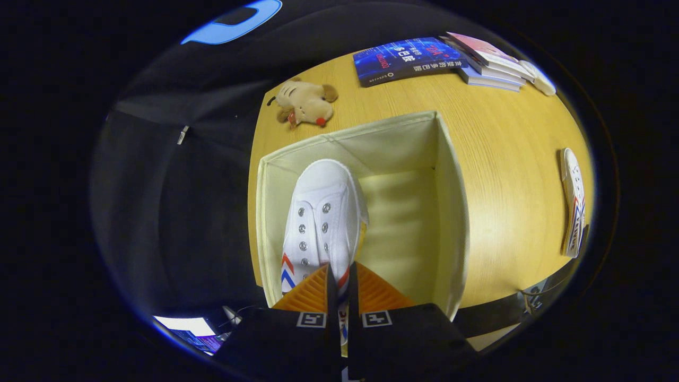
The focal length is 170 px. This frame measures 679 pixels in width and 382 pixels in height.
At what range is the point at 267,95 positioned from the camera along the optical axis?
1.812 feet

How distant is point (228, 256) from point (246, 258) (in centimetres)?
9.8

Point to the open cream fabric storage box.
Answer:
(451, 212)

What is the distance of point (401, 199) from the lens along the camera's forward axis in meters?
0.27

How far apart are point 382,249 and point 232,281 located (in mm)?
791

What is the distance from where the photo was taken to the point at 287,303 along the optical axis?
0.08 metres

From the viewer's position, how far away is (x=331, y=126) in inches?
14.37

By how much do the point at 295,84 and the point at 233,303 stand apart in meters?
1.08

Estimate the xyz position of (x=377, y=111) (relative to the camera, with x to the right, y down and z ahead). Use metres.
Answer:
(0.069, -0.208, 0.317)

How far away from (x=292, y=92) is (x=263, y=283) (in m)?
0.48

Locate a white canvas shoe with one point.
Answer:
(321, 212)

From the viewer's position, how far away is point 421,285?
23.7 cm

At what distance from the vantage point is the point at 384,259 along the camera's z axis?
0.27 m

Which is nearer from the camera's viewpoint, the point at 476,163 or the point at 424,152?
the point at 424,152

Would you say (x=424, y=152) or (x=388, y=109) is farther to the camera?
(x=388, y=109)

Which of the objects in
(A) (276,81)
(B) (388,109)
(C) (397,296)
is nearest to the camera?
(C) (397,296)

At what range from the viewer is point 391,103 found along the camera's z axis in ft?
1.00

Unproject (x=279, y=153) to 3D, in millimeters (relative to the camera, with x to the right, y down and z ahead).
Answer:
(-75, -59, 185)

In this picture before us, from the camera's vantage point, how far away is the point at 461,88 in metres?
0.23

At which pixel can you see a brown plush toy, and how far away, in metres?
(305,102), 0.336 metres

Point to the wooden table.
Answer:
[509, 159]
